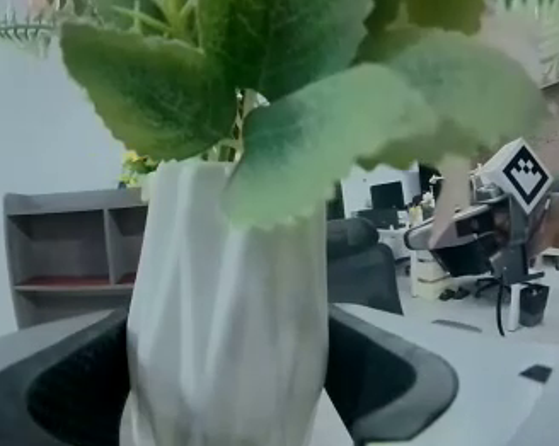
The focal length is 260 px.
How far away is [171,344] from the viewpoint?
0.083 m

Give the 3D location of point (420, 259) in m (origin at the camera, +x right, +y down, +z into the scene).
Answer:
(1.622, 0.447, 2.909)

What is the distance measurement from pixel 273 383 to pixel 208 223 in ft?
0.207

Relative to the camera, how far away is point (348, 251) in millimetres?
1267

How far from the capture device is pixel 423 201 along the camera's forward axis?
2.798 metres

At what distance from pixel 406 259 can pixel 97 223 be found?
12.326 ft

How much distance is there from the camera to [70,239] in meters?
0.618

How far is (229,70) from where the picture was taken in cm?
7.7

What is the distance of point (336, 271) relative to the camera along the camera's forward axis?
1.233 meters

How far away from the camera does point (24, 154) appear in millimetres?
566

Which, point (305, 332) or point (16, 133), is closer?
point (305, 332)

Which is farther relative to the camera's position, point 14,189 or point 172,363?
point 14,189

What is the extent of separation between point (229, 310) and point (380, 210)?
362.8 centimetres

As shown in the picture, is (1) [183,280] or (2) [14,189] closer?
(1) [183,280]

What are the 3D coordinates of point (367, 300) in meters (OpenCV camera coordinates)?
(0.419, 0.371, 1.227)

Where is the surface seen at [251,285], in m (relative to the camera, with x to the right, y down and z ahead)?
(-0.009, 0.020, 0.084)

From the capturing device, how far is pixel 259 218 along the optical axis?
7.8 centimetres

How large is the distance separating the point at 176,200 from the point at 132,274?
0.717 meters

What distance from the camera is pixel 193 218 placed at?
8.3cm

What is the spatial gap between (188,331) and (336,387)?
2.43 inches
